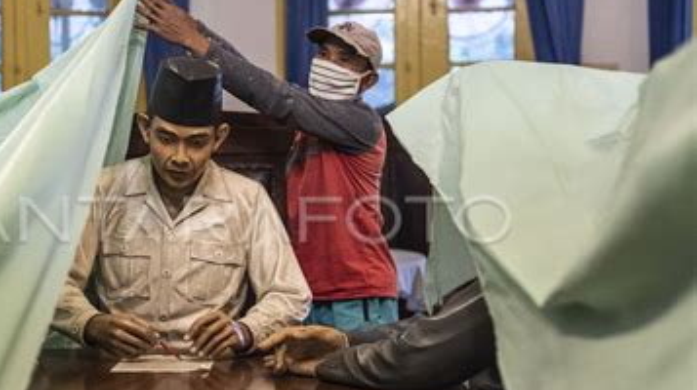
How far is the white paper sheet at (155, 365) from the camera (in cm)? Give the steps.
Edge pixels: (114, 364), (213, 364)
Real span ≈ 20.5 cm
Apparent span = 213 - 114 = 99 px
Focal length ≈ 1110 px
Distance from the camera = focal length * real span / apparent span = 1110 * 20.5 / 99 = 229.8 cm
